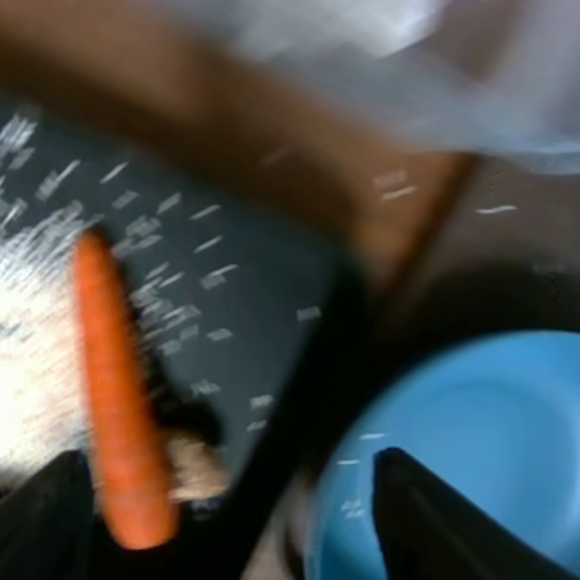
<question>How far forward, along the gripper's axis, is the carrot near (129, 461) from the tips of the jaws, in millimetres?</question>
<answer>97</answer>
<question>sideways move needed to align with the carrot, in millimetres? Count left as positive.</question>
<answer>43</answer>
